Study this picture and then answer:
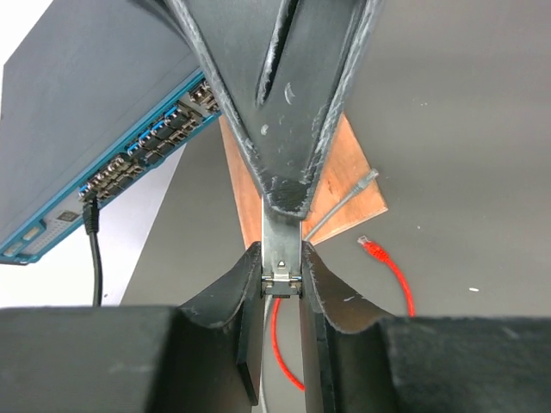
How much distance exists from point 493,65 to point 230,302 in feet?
1.550

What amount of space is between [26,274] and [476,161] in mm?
693

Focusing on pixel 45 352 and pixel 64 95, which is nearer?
pixel 45 352

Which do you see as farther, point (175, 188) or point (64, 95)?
point (175, 188)

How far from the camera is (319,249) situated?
0.470 meters

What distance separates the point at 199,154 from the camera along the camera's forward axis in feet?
2.238

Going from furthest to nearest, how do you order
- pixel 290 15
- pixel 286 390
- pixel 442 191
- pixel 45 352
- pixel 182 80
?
pixel 286 390 > pixel 442 191 > pixel 182 80 > pixel 290 15 > pixel 45 352

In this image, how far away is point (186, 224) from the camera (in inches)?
25.30

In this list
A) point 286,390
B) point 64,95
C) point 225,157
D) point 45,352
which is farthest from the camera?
point 225,157

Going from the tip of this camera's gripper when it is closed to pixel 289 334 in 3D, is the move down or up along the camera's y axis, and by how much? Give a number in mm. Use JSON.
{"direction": "down", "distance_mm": 155}

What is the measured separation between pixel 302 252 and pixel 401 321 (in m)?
0.096

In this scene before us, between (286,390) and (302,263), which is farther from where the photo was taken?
(286,390)

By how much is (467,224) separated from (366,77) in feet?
0.878

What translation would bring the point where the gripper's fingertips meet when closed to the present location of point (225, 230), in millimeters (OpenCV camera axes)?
(-94, 21, 431)

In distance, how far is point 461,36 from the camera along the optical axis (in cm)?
44.4

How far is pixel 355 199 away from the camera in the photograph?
451 mm

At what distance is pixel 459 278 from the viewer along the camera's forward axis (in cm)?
36.8

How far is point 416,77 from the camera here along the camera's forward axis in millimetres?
464

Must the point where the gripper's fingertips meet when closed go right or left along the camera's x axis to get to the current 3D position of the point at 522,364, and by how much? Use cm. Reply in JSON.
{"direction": "right", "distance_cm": 2.1}

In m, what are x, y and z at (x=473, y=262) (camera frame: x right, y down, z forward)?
(0.212, 0.061, 0.364)

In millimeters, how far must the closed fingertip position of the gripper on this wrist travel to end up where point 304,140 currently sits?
64

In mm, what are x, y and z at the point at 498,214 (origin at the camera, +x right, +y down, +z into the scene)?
(239, 8, 364)

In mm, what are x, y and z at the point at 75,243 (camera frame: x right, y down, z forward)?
(-369, 66, 601)

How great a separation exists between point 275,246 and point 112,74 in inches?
9.86

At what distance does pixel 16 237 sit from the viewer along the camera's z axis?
0.318 m

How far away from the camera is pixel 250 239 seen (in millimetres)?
532

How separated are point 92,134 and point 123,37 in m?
0.088
